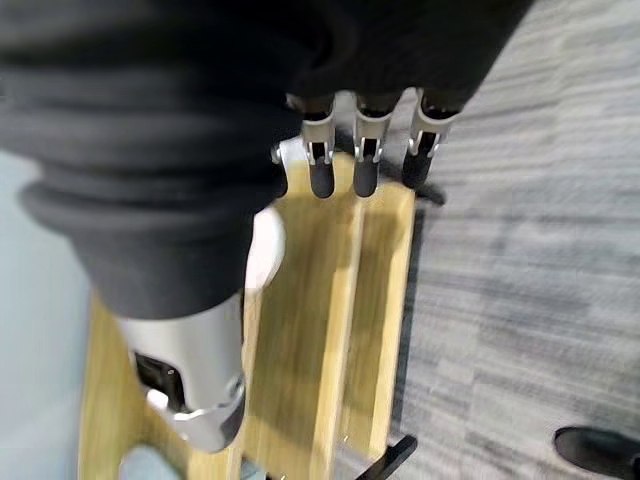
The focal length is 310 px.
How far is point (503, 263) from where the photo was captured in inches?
23.19

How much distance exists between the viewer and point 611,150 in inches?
19.85

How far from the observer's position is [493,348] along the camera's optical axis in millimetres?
588

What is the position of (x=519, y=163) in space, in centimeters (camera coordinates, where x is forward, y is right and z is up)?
(58.4, 39.6, 17.3)

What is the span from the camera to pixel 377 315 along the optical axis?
61.9 centimetres

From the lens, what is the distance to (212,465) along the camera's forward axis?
1.145 feet

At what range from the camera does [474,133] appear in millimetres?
635

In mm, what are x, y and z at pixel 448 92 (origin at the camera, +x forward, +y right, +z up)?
(76, 35, 40)

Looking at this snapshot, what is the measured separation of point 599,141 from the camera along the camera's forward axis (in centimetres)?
51.5

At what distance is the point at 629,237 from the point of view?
484 millimetres

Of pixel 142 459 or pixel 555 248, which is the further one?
pixel 555 248

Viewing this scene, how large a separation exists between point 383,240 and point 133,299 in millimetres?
593

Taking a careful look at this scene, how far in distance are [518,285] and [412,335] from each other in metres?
0.22

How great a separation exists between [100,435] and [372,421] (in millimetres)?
450

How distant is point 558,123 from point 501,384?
0.47 meters

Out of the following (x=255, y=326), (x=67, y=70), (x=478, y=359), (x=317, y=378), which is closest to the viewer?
(x=67, y=70)

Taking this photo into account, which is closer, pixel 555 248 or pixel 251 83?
pixel 251 83

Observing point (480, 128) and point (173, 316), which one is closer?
point (173, 316)

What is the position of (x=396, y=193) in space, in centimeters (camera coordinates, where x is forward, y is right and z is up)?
(61.0, 17.7, 12.2)

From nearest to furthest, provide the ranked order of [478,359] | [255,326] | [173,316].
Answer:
[173,316], [255,326], [478,359]

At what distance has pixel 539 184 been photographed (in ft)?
1.85

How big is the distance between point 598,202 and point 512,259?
0.15 m

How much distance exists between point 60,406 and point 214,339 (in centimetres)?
47.2
